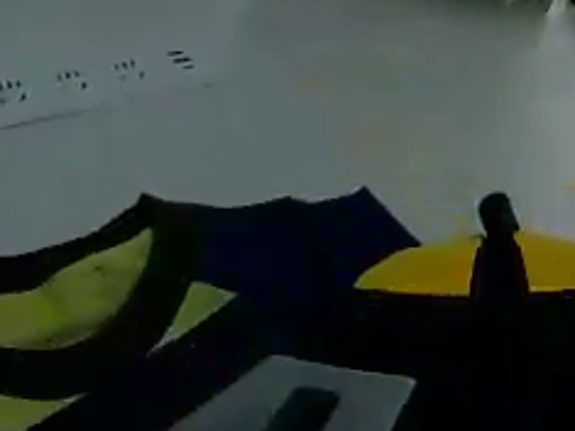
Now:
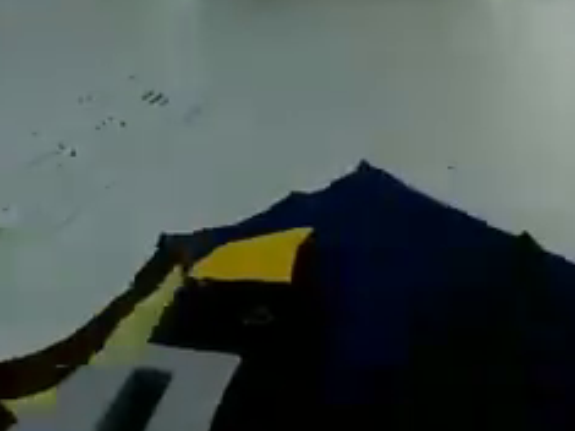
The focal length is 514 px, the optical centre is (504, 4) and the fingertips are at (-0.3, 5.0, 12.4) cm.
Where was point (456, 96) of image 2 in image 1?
[480, 150]
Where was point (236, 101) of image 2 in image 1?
[256, 87]
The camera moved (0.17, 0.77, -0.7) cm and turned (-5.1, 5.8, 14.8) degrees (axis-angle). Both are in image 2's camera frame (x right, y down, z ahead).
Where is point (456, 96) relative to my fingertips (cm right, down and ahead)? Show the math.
In image 1: (480, 150)
Lens distortion: too large to triangulate
Depth by eye ≈ 34.2 cm
Right of the camera = (x - centre x) × depth / focal length = (456 - 504) × 34.2 / 514 = -3.2 cm
Down from the camera = (y - centre y) × depth / focal length = (96 - 4) × 34.2 / 514 = 6.1 cm
From the fingertips = (right, down, depth) - fingertips = (-3.2, 6.1, 34.2) - (-0.3, 5.0, 12.4) = (-2.9, 1.1, 21.8) cm
Between the fingers? no
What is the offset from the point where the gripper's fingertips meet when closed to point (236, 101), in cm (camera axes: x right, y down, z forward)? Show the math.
In image 1: (256, 87)
Lens distortion: too large to triangulate
Depth by eye ≈ 30.0 cm
Right of the camera ≈ -17.6 cm
Down from the camera ≈ 6.3 cm
From the fingertips = (right, down, depth) - fingertips = (-17.6, 6.3, 30.0) - (-0.3, 5.0, 12.4) = (-17.3, 1.3, 17.6) cm
Between the fingers? no
